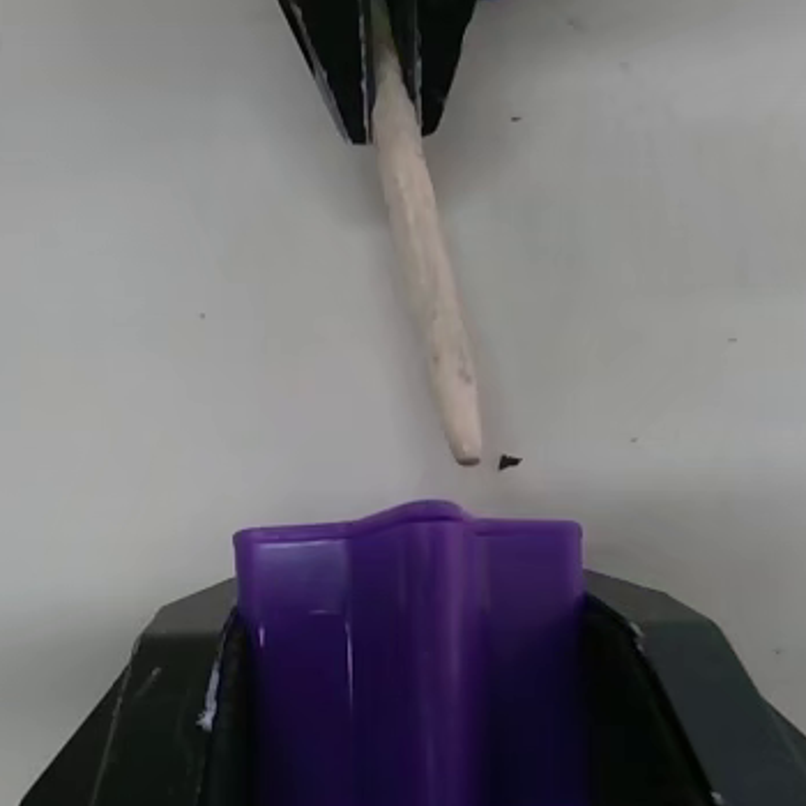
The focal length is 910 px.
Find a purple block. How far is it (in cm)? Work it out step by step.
Location: (415, 627)
Edges: (256, 692), (576, 675)
Apparent span = √((576 - 256)² + (692 - 675)²) = 320 px
Actual span ≈ 2.9 cm
Depth = focal length · actual span / apparent span = 910 · 2.9 / 320 = 8.2 cm
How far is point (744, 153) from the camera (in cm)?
10.9
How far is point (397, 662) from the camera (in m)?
0.077
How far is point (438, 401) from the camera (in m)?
0.102
